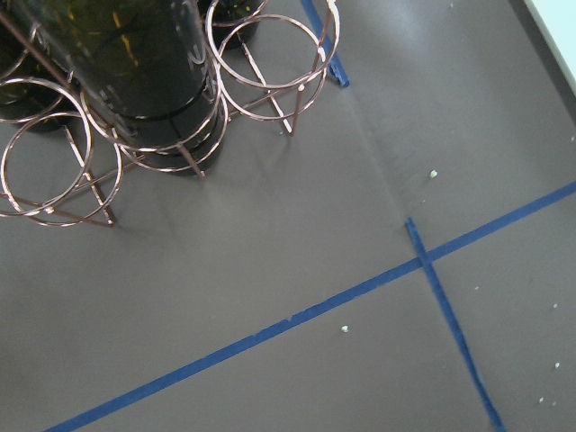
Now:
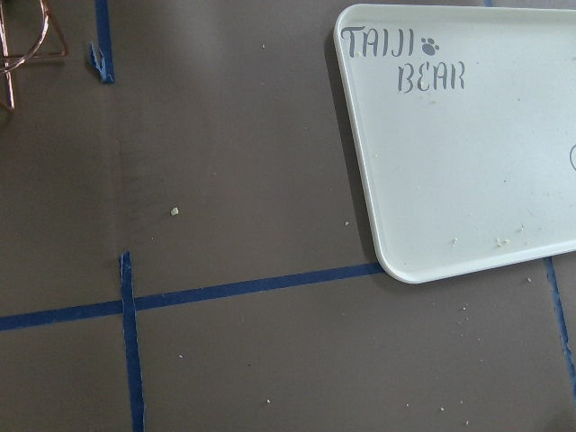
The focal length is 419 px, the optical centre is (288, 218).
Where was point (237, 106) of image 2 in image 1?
[449, 68]
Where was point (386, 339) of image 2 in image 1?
out of view
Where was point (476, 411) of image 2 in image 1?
out of view
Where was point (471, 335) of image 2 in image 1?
out of view
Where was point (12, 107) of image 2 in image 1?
[289, 132]
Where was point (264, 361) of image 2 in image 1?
[541, 275]
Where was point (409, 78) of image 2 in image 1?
out of view
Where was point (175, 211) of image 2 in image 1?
[434, 173]
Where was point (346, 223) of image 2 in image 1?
[572, 138]
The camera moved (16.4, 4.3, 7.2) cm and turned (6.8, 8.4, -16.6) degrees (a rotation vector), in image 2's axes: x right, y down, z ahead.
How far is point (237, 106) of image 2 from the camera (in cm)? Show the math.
Same point in image 1: (449, 68)
Lens distortion: small
Without the rotation = (449, 68) rotated by (-6.8, -8.4, 16.6) degrees = (405, 166)
Shift in x = 405 - 237 = 168 px
Pixels from centre = 405 - 288 = 117 px
Depth = (focal length * move right - pixels from centre * move ahead) / shift = (419 * 16.4 - 117 * 7.2) / 168 = (6871.6 - 842.4) / 168 = 6029.2 / 168 = 35.9 cm
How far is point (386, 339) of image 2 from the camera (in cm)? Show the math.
Same point in image 1: out of view, so can't triangulate
Depth ~ 36.1 cm
